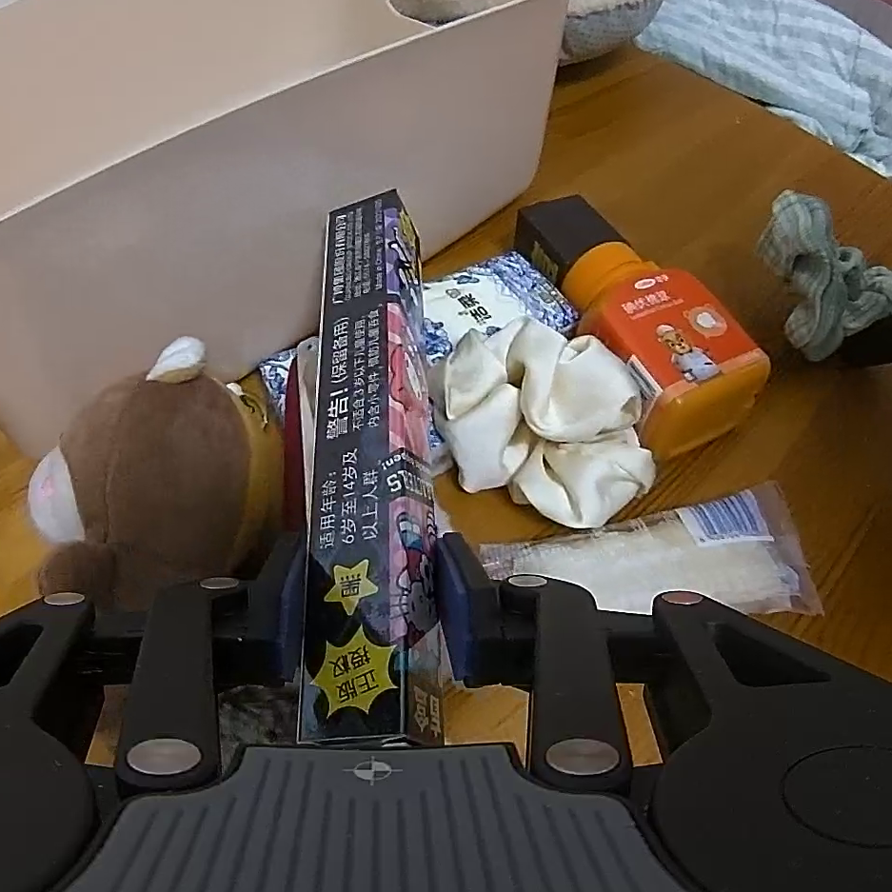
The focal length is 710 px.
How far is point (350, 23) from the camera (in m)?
0.381
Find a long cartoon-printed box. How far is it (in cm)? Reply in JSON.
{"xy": [373, 653], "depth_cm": 11.7}
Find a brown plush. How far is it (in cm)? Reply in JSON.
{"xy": [167, 472], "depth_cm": 17.1}
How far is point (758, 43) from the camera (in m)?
0.493
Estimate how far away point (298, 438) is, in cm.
20.7
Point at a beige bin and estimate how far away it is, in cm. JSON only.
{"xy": [114, 168], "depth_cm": 16.3}
